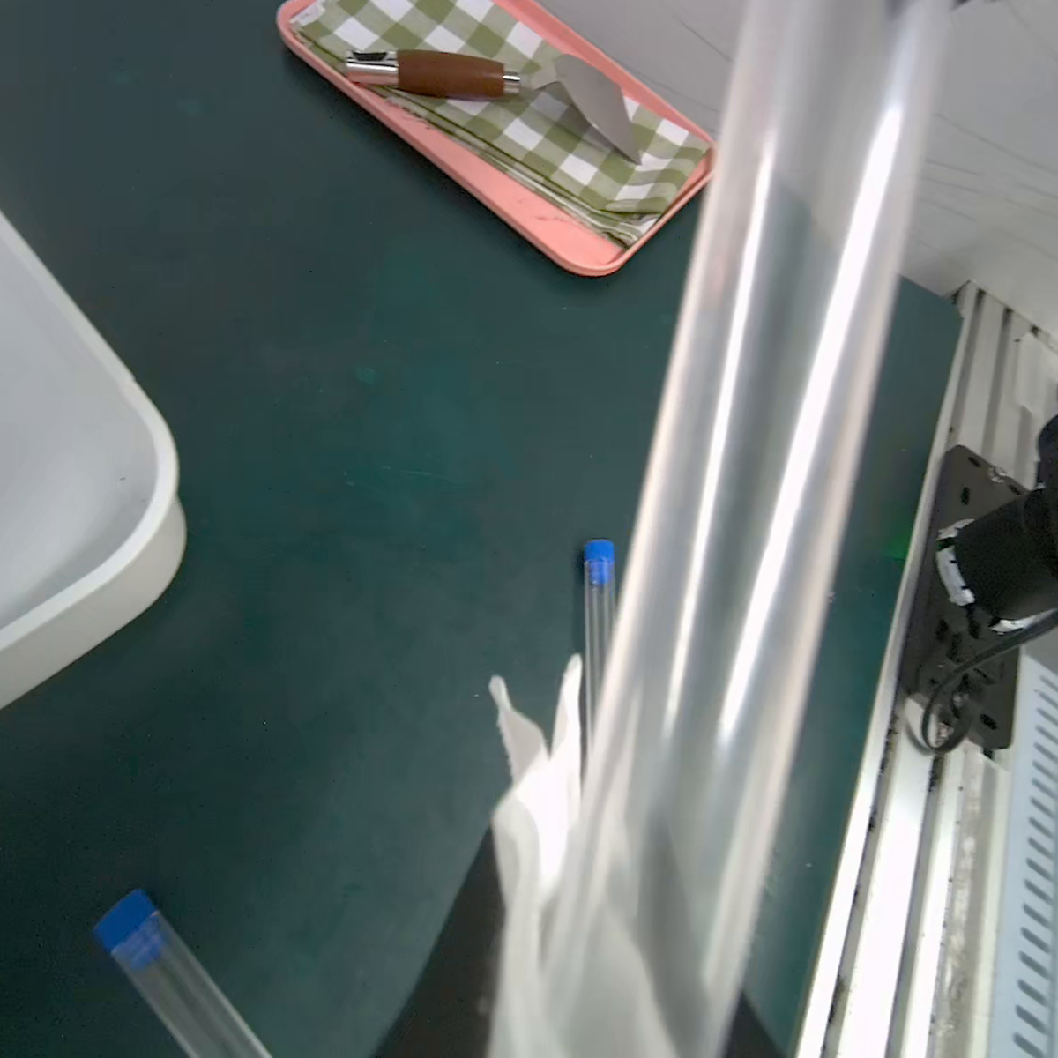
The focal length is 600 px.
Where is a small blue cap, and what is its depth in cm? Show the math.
Location: (132, 912)
Edge pixels: (113, 905), (153, 958)
Span in pixels = sqrt((153 - 113)^2 + (958 - 905)^2) = 66 px
True span: about 2.2 cm
Depth = focal length * true span / span in pixels = 600 * 2.2 / 66 = 20.0 cm
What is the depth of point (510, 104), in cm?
45.6
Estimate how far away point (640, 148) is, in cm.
48.0
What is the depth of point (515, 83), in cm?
44.2
